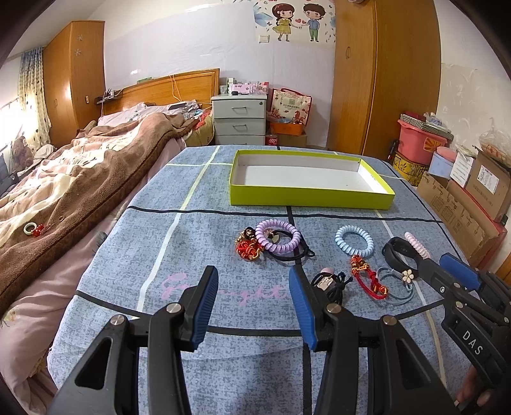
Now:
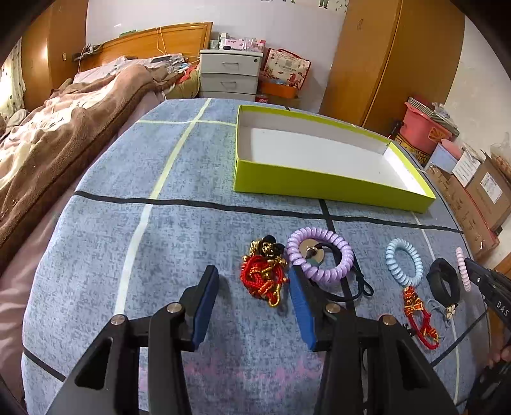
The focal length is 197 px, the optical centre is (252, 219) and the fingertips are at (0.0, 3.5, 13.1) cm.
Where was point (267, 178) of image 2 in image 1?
[251, 195]
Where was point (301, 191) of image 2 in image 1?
[275, 201]
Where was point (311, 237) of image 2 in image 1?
[273, 225]
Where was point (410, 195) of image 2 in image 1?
[369, 195]
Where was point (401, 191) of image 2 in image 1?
[360, 193]
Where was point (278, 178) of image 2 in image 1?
[259, 194]
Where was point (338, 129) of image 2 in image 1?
[318, 158]
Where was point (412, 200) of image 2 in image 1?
[372, 199]
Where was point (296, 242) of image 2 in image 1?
[262, 227]
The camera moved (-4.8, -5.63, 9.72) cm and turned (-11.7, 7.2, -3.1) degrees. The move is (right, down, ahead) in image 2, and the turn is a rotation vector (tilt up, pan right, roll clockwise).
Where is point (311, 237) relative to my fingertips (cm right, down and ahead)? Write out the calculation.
In image 1: (273, 225)
Lens distortion: small
With the camera's turn undone = (273, 225) rotated by (11.7, -7.2, 3.1) degrees = (249, 185)
Parallax in x = 249 - 311 = -62 px
Pixels from centre = 249 - 252 = -3 px
Depth = (focal length × move right - pixels from centre × move ahead) / parallax = (197 × (-4.8) - (-3) × 9.72) / (-62) = (-945.6 - (-29.16)) / (-62) = -916.44 / (-62) = 14.8 cm
Right of the camera ≈ 4.6 cm
Down from the camera ≈ 1.4 cm
Offset = (right, down, depth) - fingertips = (4.6, 1.4, 14.8) - (0.0, 3.5, 13.1) = (4.6, -2.1, 1.7) cm
Would closing now pinch that exact spot? no
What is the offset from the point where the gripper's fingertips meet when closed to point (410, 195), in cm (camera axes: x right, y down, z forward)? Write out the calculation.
In image 1: (369, 195)
Lens distortion: too large to triangulate
Estimated depth ≈ 17.7 cm
Right of the camera ≈ 18.8 cm
Down from the camera ≈ -2.9 cm
Offset = (right, down, depth) - fingertips = (18.8, -2.9, 17.7) - (0.0, 3.5, 13.1) = (18.8, -6.4, 4.6) cm
Would closing now pinch that exact spot? no
